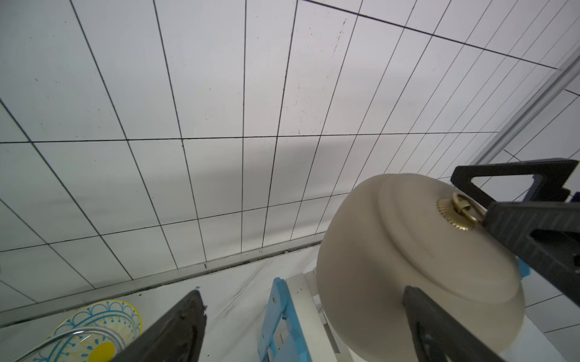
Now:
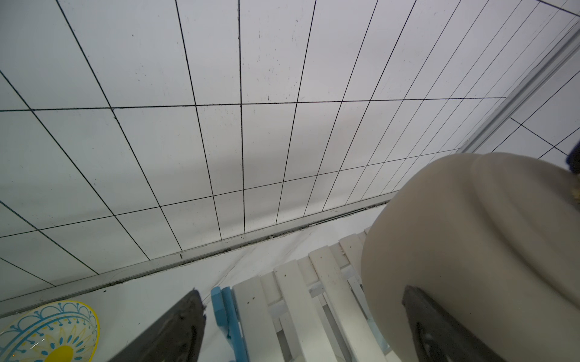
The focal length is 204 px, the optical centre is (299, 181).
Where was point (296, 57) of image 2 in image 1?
[324, 102]
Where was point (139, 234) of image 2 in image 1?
[175, 243]
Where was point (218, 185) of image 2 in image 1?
[247, 201]
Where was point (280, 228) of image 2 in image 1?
[294, 244]
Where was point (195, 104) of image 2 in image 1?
[242, 136]
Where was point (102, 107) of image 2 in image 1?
[176, 138]
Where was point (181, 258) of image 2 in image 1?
[205, 268]
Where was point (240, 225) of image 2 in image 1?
[259, 239]
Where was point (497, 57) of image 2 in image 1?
[487, 100]
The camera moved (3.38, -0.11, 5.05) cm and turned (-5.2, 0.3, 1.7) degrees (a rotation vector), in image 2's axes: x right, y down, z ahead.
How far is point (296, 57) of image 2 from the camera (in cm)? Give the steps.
Same point in image 1: (324, 102)
Lens distortion: small, but non-square pixels can throw off triangulation
Depth ≈ 23.2 cm
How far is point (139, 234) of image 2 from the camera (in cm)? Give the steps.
Same point in image 1: (175, 243)
Lens distortion: small
With the camera's turn undone = (175, 243) rotated by (5.2, -0.3, -1.7) degrees = (178, 227)
Shift in x = 178 - 139 = 39 px
Pixels from centre = 178 - 299 = -121 px
Depth = (focal length · move right - pixels from centre · move ahead) / shift = (204 · 3.38 - (-121) · 5.05) / 39 = (689.52 - (-611.05)) / 39 = 1300.57 / 39 = 33.3 cm
